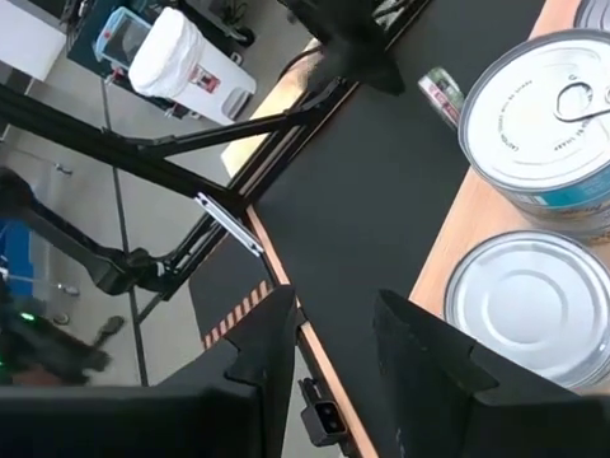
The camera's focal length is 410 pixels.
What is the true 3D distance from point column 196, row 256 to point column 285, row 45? approx. 1.97 metres
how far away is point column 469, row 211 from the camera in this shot approx. 0.35 metres
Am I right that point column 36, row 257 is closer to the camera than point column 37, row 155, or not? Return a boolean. true
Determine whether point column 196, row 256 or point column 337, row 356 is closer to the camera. point column 337, row 356
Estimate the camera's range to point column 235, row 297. approx. 2.07 metres
